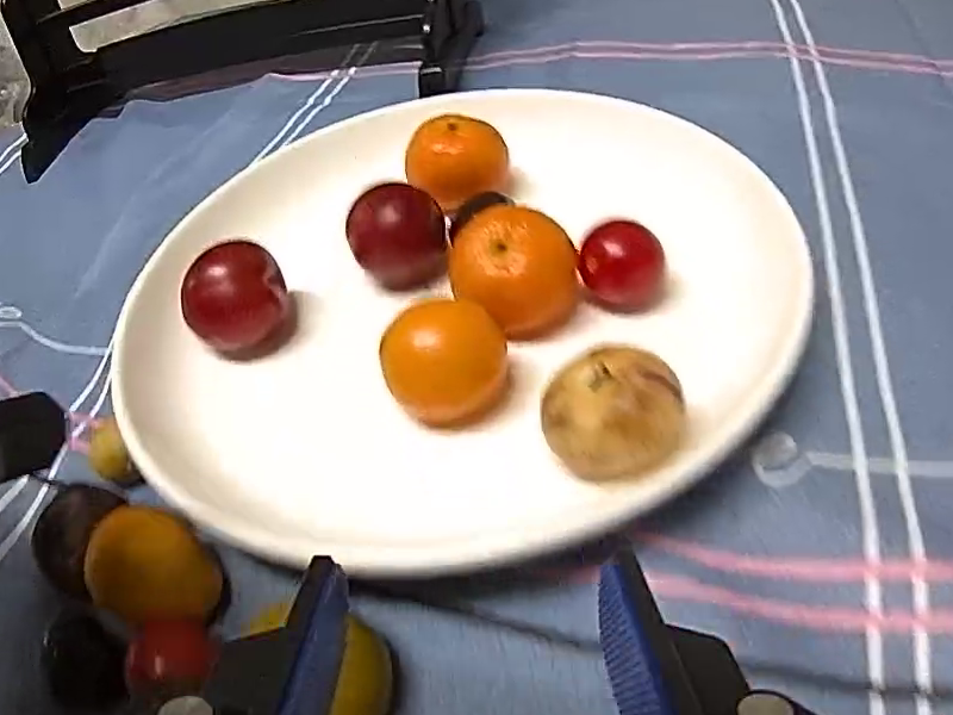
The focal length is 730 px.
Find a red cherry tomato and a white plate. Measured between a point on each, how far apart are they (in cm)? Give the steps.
Red cherry tomato: at (623, 265), depth ≈ 24.3 cm
White plate: at (293, 453), depth ≈ 23.9 cm
Offset across the image ≈ 12.8 cm
Depth offset = 24.3 - 23.9 = 0.4 cm
Total distance = √(offset across the image² + depth offset²) = √(12.8² + 0.4²) = 12.8 cm
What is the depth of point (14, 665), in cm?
20.1
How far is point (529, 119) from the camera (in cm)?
32.9
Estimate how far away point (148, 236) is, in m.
0.362
